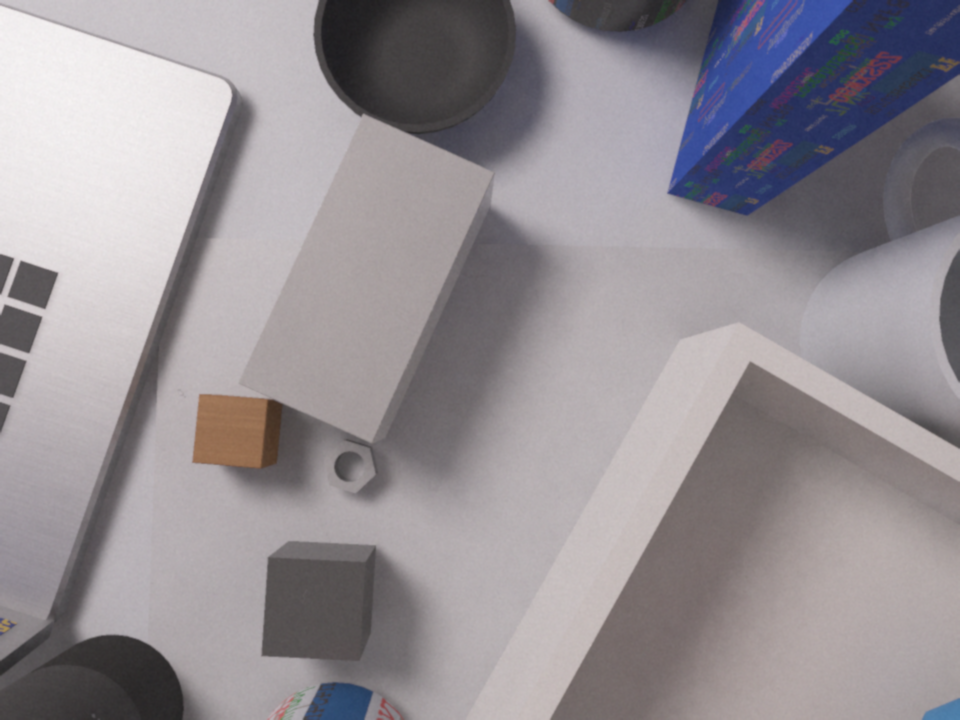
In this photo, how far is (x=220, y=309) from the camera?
34.5 centimetres

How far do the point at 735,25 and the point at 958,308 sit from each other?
155mm

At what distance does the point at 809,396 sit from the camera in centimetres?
27.4

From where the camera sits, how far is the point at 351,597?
30.4 centimetres

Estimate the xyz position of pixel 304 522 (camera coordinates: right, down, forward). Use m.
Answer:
(-0.073, 0.068, 0.341)

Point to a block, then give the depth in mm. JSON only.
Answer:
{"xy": [370, 280], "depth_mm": 298}

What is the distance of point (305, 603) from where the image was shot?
304 millimetres

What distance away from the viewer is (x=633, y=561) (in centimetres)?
26.9

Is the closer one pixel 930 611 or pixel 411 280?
pixel 411 280

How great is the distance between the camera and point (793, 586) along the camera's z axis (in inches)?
13.41

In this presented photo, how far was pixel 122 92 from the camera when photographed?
13.32 inches

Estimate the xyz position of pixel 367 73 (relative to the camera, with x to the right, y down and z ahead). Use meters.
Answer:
(-0.048, -0.122, 0.348)

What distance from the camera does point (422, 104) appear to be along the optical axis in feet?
1.143

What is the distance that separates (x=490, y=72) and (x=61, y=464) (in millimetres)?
237

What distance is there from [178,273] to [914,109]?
32.3 centimetres

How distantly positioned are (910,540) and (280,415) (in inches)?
10.59

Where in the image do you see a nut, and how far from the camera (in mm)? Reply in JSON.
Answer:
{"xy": [334, 470], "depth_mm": 333}

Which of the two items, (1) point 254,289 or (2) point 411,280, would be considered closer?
(2) point 411,280
